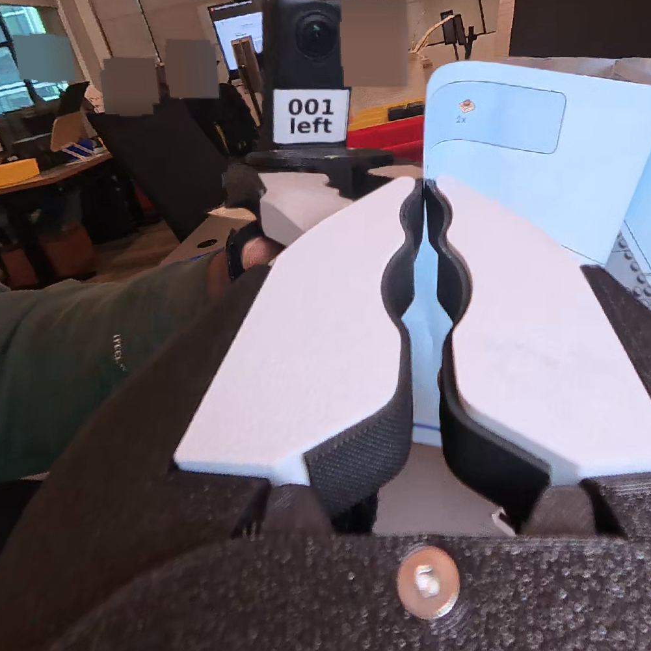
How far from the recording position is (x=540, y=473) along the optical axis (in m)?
0.067

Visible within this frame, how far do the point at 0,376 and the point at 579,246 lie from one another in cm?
39.1

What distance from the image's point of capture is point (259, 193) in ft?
0.613

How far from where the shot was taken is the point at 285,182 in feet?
0.652

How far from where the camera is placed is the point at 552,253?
0.092m

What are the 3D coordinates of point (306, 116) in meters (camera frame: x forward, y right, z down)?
(0.263, -0.010, -0.111)

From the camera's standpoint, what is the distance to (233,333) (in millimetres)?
88

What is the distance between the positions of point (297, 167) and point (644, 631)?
0.695 feet

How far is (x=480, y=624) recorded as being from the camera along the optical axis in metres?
0.052

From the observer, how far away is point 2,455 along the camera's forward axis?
434 mm

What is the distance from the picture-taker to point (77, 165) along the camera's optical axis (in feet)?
11.537

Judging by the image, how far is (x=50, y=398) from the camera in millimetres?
413

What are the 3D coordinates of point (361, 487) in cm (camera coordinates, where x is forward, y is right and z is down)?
(8.0, 0.6, 2.1)

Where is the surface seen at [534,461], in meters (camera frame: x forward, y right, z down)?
(0.066, 0.026, 0.016)
